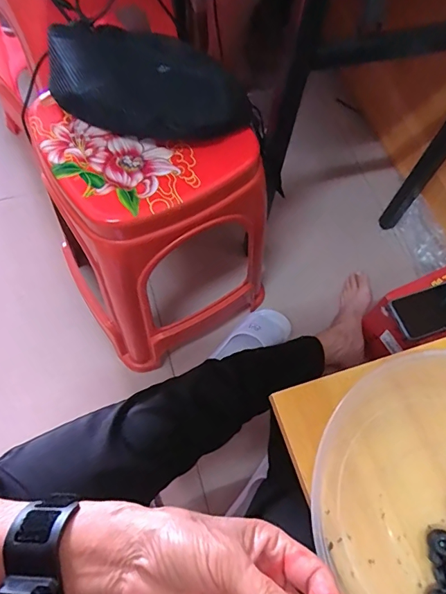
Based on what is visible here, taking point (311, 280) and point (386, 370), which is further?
point (311, 280)

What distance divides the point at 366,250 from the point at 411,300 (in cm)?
22.8

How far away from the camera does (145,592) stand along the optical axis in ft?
0.741

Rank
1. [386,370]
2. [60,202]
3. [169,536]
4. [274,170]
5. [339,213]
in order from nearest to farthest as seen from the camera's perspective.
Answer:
[169,536] → [386,370] → [60,202] → [274,170] → [339,213]

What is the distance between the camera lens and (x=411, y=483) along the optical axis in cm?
33.3

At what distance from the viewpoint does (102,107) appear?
569 millimetres

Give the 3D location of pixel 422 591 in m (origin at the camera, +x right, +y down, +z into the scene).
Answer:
(0.142, 0.209, 0.300)

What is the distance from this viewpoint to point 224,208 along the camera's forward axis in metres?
0.591

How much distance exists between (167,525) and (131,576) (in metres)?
0.032

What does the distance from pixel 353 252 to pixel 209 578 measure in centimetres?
95.8

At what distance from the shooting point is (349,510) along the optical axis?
31.8cm

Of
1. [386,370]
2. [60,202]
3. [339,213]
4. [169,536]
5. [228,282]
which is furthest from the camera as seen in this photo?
[339,213]

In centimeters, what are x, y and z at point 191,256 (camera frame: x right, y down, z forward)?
(-7.1, -9.1, 95.1)

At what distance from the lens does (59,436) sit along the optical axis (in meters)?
0.479

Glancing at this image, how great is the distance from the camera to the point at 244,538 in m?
0.242

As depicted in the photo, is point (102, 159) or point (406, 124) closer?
point (102, 159)

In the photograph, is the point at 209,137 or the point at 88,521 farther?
the point at 209,137

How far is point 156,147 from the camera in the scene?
56.4 cm

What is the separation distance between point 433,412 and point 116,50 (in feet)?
1.835

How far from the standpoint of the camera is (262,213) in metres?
0.696

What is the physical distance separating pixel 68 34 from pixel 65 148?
0.519ft

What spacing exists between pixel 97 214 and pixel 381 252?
77.3 centimetres

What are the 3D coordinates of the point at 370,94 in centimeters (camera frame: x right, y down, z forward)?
(39.0, -53.6, 111.9)
